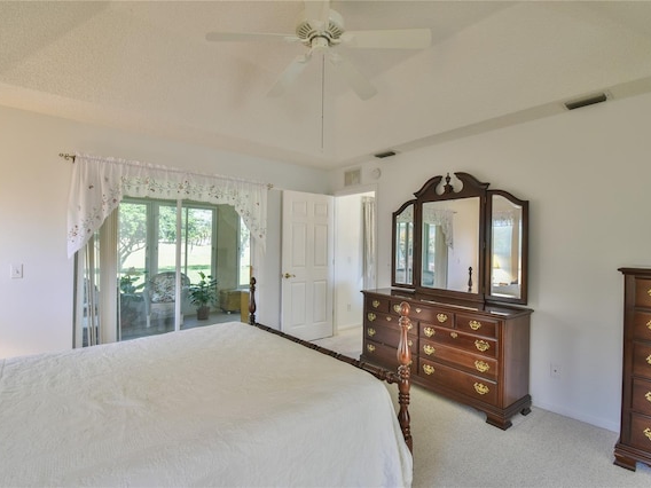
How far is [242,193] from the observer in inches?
159

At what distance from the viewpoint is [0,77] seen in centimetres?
239

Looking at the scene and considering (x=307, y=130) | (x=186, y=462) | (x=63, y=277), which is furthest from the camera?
(x=307, y=130)

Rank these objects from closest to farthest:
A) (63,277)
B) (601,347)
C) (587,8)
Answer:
(587,8) < (601,347) < (63,277)

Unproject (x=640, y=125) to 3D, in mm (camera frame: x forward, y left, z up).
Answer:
(2357, -2255, 850)

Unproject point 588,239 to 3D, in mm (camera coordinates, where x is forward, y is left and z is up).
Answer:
(2590, -2065, 31)

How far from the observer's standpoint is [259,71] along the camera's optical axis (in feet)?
10.8

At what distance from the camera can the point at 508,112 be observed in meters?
2.74

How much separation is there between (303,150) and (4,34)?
2576 millimetres

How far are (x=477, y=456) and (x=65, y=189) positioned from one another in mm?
3923

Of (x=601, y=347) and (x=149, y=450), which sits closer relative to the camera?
(x=149, y=450)

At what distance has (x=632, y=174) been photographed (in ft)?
7.85

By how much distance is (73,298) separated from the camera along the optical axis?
3118 mm

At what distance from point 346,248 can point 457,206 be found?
2255mm

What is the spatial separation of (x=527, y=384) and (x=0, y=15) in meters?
4.66

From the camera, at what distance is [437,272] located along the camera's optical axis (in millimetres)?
3472

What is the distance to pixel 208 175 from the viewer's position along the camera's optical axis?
3.75 metres

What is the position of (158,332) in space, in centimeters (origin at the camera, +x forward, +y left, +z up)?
(369, 181, -97)

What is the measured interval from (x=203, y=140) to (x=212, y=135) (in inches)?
8.7

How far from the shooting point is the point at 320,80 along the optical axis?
358 cm

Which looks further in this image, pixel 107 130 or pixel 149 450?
pixel 107 130

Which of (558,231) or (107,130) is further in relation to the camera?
(107,130)

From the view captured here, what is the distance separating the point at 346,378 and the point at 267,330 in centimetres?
114
